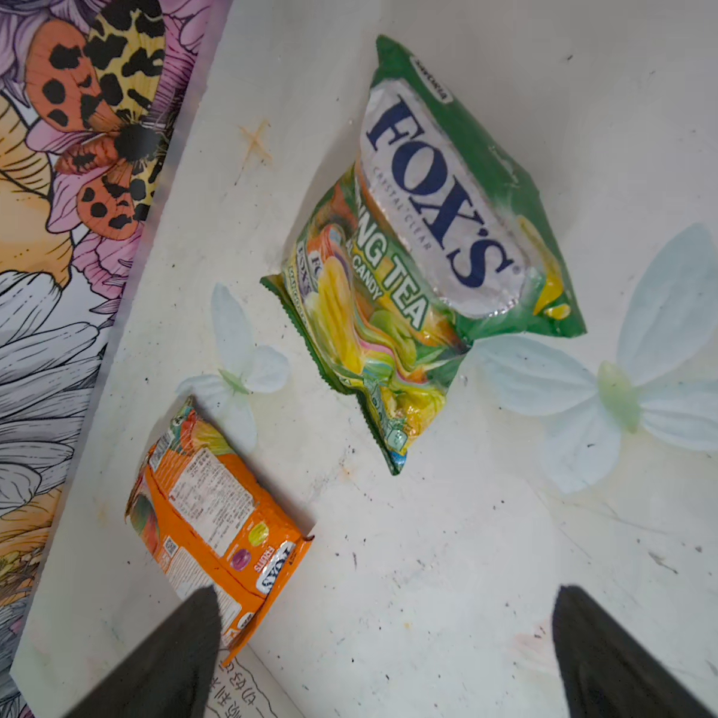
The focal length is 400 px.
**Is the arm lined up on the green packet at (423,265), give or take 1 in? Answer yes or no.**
No.

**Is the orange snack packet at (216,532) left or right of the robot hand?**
left

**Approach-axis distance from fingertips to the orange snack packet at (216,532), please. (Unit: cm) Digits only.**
14.8

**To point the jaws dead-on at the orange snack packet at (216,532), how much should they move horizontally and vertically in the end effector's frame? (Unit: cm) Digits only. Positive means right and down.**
(-11.7, 13.0)

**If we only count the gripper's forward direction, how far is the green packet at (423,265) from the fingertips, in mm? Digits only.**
78

